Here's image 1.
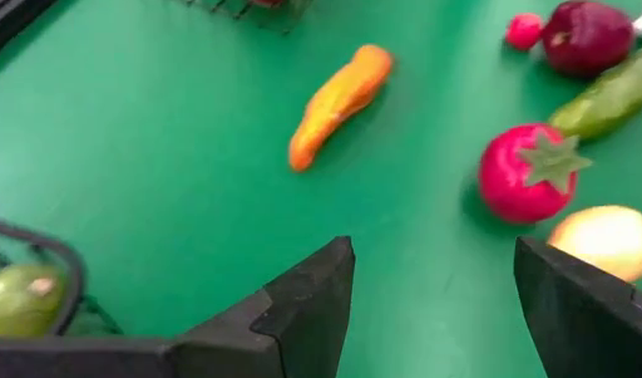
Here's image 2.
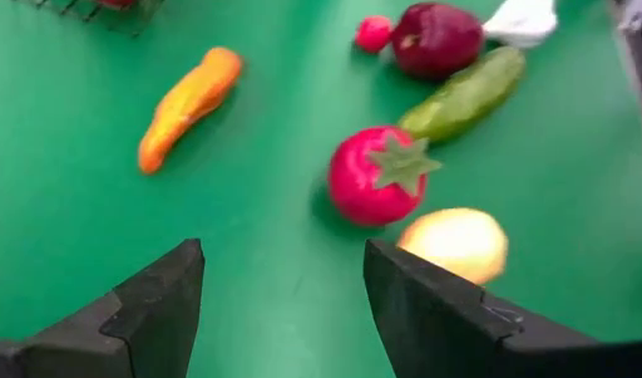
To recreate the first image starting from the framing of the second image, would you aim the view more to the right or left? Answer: left
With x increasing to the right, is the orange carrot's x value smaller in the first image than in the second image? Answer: no
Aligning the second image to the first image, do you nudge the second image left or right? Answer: right
